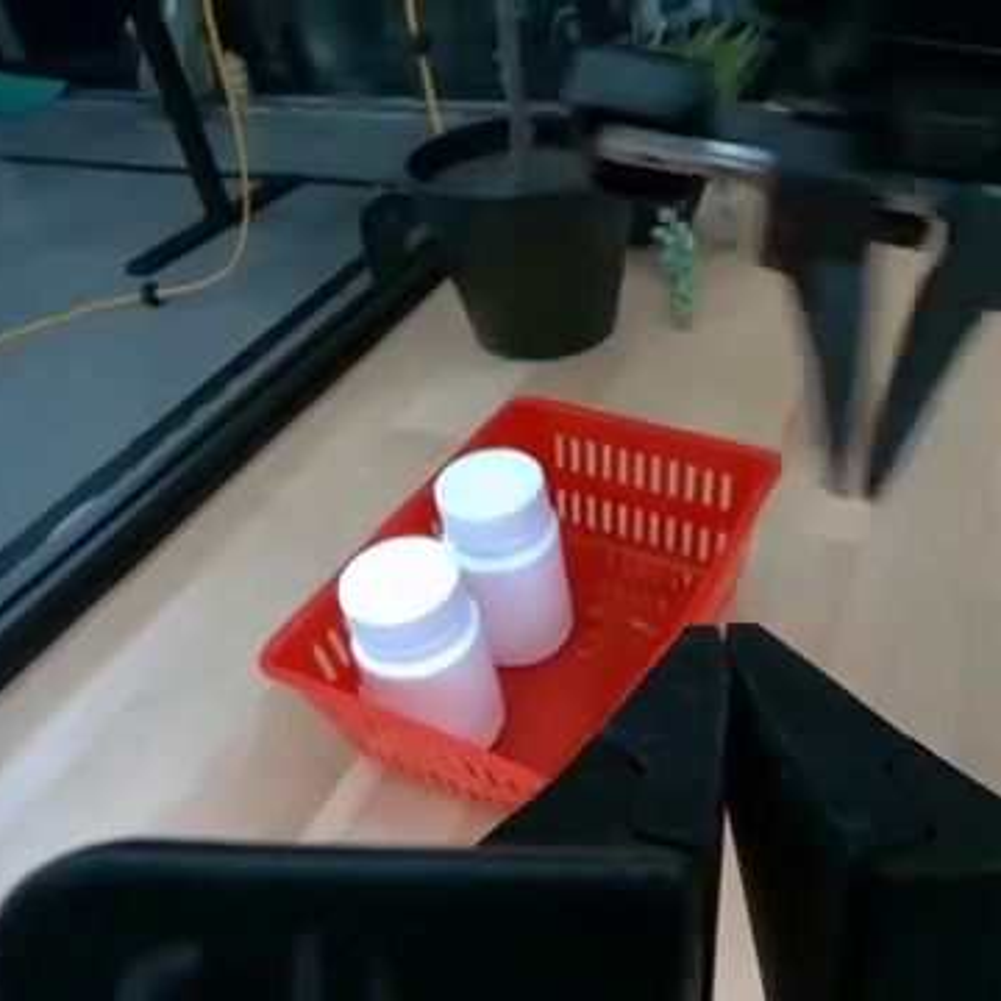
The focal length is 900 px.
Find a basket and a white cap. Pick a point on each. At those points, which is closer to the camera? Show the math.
Basket: pixel (654, 487), depth ≈ 34.4 cm
White cap: pixel (496, 510), depth ≈ 28.2 cm
Compare the depths: 28.2 < 34.4
Answer: white cap
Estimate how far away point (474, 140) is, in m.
0.48
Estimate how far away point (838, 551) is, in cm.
35.9
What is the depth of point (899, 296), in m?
0.53
